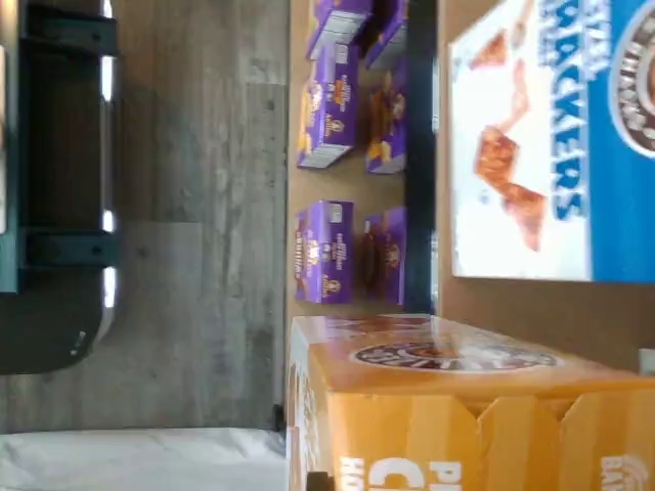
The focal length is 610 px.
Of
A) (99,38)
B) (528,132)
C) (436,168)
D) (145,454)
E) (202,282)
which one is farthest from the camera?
(202,282)

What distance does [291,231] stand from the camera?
1.016 m

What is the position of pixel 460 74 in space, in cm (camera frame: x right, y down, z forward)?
(7.2, -10.6, 36.1)

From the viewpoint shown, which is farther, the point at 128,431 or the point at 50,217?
the point at 128,431

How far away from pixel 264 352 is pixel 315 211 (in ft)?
1.075

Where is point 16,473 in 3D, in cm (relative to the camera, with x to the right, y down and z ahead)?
(-49.1, 33.3, 95.4)

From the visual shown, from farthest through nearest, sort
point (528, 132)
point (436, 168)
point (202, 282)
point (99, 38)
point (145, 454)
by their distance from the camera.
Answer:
point (202, 282) > point (145, 454) > point (99, 38) > point (436, 168) > point (528, 132)

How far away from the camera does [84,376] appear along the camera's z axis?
1003 millimetres

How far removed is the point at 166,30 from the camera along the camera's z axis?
105.2cm

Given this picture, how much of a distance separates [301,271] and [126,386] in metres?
0.355

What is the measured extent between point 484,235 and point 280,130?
2.639 feet

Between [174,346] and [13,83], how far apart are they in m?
0.525

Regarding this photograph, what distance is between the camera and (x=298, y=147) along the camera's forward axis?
3.247 ft

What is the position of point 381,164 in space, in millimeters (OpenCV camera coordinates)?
(70, -144, 962)

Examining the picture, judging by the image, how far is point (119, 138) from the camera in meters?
1.027

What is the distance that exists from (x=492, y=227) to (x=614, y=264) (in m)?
0.096

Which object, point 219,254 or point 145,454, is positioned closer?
point 145,454

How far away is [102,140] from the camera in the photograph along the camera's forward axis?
71.1 cm

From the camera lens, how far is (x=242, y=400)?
1.058 meters

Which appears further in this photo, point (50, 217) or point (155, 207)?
point (155, 207)

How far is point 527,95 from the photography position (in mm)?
289

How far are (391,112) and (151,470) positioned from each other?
665 millimetres

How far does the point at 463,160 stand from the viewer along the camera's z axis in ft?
1.172
